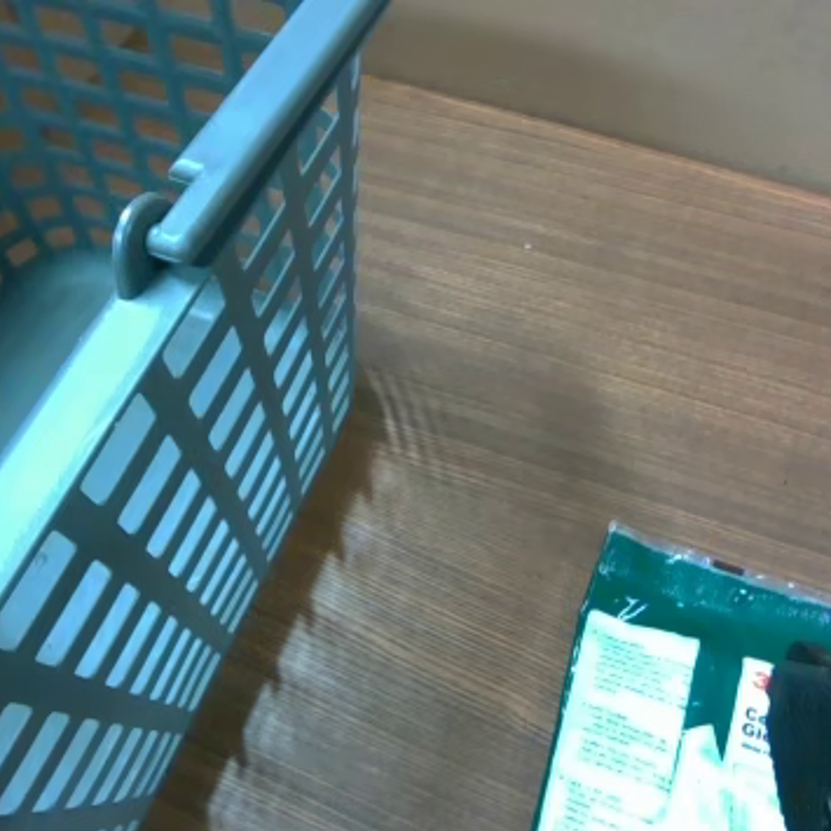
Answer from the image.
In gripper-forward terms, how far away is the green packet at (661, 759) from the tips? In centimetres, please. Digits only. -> 16.3
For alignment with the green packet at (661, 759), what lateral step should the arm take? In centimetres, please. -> 12.6 to the right
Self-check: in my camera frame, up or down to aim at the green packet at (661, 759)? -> down
